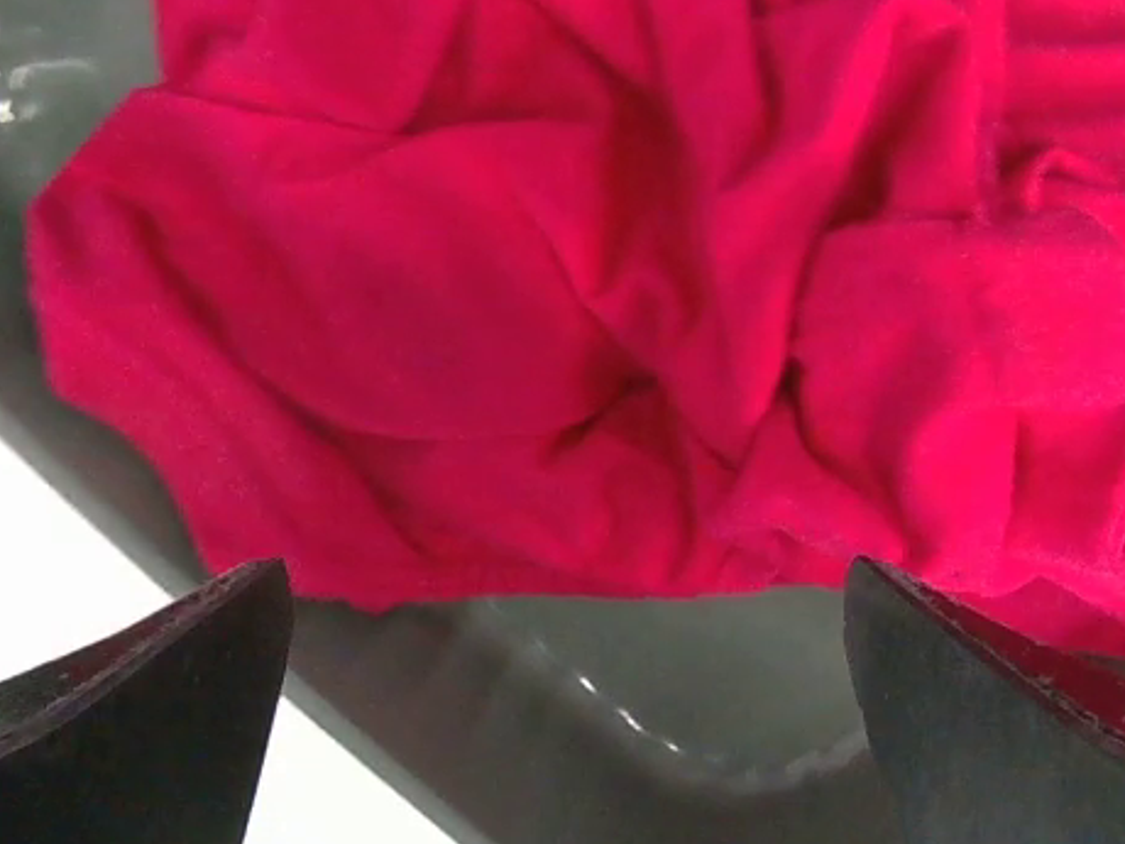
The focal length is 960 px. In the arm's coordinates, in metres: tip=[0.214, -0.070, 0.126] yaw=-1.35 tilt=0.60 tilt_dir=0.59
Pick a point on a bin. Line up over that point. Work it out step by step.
Bin: at (588, 735)
Spot straight below the gripper: (660, 417)
Error right in the picture ≈ -0.021 m
Error up in the picture ≈ -0.102 m
Picture right, in the arm's axes = (cos(yaw), sin(yaw)) = (cos(-1.35), sin(-1.35)) = (0.219, -0.976)
Picture up, in the arm's axes = (-sin(yaw), cos(yaw)) = (0.976, 0.219)
Move = error right × picture right + error up × picture up = -0.021 × (0.219, -0.976) + (-0.102) × (0.976, 0.219) = (-0.104, -0.002) m
Goal = tip + move = (0.214, -0.070) + (-0.104, -0.002) = (0.110, -0.072) m
Length of the move = √((-0.104)² + (-0.002)²) = 0.104 m
Lined up before moving (within 0.02 m)? 0.104 ≥ 0.02, so no
